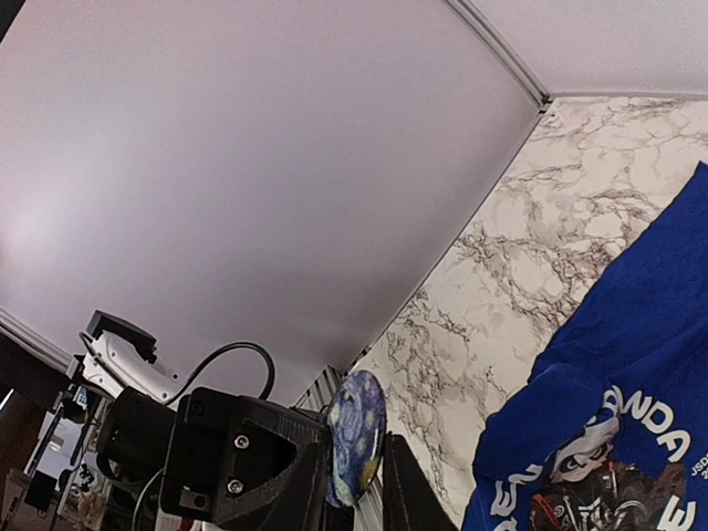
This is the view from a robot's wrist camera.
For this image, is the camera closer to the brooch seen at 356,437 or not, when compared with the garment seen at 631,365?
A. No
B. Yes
B.
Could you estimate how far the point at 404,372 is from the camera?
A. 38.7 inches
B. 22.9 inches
B.
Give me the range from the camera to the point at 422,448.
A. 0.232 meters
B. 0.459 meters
B.
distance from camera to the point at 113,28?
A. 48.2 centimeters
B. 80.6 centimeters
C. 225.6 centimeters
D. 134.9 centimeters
A.
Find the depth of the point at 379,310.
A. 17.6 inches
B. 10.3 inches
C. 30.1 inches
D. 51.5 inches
C.
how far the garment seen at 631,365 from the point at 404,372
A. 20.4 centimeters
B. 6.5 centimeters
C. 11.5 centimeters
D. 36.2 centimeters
D.
